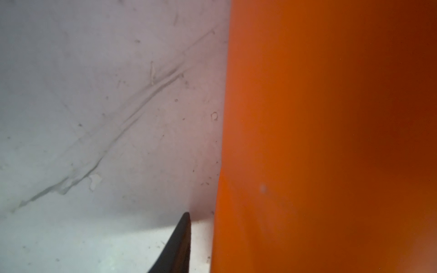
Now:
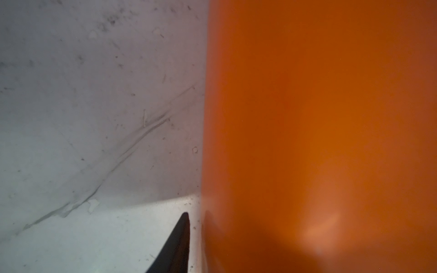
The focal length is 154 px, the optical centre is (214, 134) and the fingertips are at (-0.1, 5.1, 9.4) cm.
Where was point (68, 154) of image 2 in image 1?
[63, 119]
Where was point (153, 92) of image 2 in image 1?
[162, 39]
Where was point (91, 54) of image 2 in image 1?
out of view
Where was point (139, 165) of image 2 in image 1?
[147, 134]
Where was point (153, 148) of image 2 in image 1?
[163, 113]
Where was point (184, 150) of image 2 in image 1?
[201, 116]
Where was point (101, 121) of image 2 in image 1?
[100, 77]
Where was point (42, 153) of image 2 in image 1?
[34, 117]
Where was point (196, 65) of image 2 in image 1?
[217, 1]
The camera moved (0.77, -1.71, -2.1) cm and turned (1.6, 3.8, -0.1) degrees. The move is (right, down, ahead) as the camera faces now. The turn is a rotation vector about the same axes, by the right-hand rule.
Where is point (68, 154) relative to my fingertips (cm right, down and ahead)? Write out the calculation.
Same point in image 1: (63, 119)
Lens distortion: small
With the camera's turn undone = (63, 119) rotated by (-1.6, -3.8, 0.1) degrees = (42, 122)
Disparity in y = 122 - 154 = -32 px
Pixels from centre = 122 - 134 = -12 px
Depth = (focal length * move down - pixels from centre * move ahead) / disparity = (154 * (-1.71) - (-12) * (-2.1)) / (-32) = (-263.34 - 25.2) / (-32) = -288.54 / (-32) = 9.0 cm
Right of the camera = (x - centre x) * depth / focal length = (68 - 214) * 9.0 / 154 = -8.5 cm
Down from the camera = (y - centre y) * depth / focal length = (154 - 134) * 9.0 / 154 = 1.2 cm
From the fingertips = (right, down, depth) - fingertips = (-8.5, 1.2, 9.0) - (-0.1, 5.1, 9.4) = (-8.4, -3.9, -0.4) cm
Between the fingers? no
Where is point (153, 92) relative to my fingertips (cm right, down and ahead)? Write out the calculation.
Same point in image 1: (162, 39)
Lens distortion: small
With the camera's turn undone = (162, 39) rotated by (-1.6, -3.8, 0.1) degrees = (152, 42)
Disparity in y = 42 - 92 = -50 px
Pixels from centre = 42 - 134 = -92 px
Depth = (focal length * move down - pixels from centre * move ahead) / disparity = (154 * (-1.71) - (-92) * (-2.1)) / (-50) = (-263.34 - 193.2) / (-50) = -456.54 / (-50) = 9.1 cm
Right of the camera ≈ -3.6 cm
Down from the camera ≈ -2.3 cm
From the fingertips = (right, down, depth) - fingertips = (-3.6, -2.3, 9.1) - (-0.1, 5.1, 9.4) = (-3.5, -7.4, -0.3) cm
Between the fingers? no
